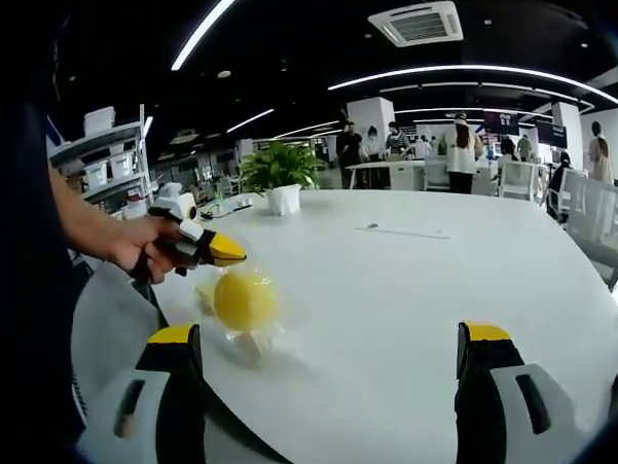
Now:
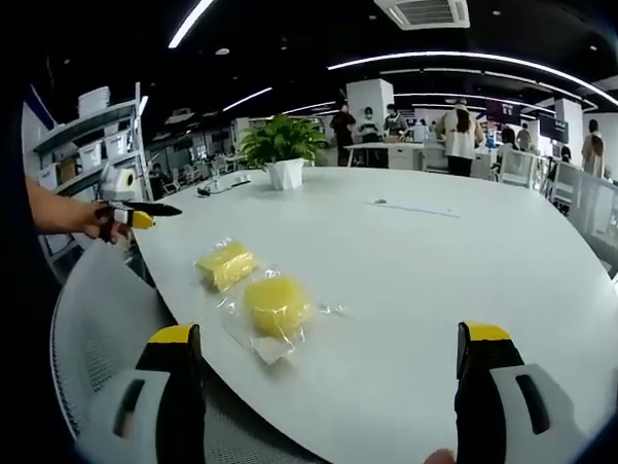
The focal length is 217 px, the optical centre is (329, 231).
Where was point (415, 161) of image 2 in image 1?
[417, 178]
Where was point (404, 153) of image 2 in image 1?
[405, 171]
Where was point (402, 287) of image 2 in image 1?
[384, 311]
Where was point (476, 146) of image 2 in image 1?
[476, 159]
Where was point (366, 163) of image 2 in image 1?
[369, 182]
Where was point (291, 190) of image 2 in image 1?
[289, 215]
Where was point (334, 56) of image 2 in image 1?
[333, 76]
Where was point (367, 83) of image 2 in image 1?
[367, 102]
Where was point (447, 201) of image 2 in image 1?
[441, 220]
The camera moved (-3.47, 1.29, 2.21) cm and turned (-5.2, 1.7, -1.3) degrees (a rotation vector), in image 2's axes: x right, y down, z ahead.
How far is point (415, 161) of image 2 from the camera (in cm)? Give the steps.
Match in image 1: (417, 178)
Lens distortion: too large to triangulate
Depth ≈ 295.7 cm
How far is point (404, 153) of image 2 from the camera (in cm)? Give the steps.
Match in image 1: (405, 171)
Lens distortion: too large to triangulate
Depth ≈ 291.6 cm
